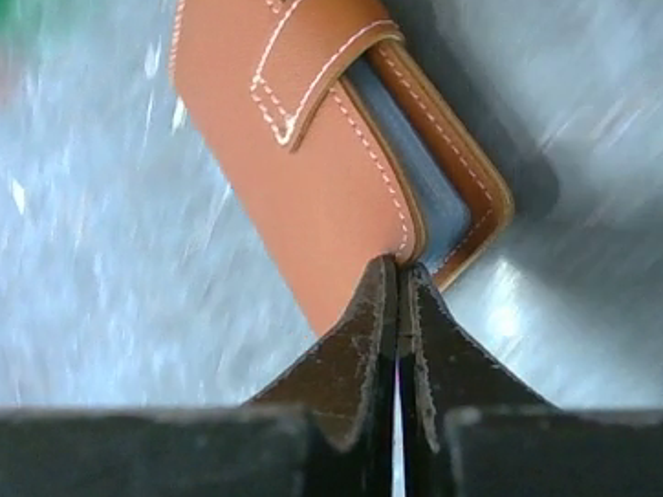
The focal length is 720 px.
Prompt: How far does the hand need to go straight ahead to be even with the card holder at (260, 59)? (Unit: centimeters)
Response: About 4.8 cm along the axis.

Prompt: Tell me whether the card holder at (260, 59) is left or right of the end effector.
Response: Hmm, left.

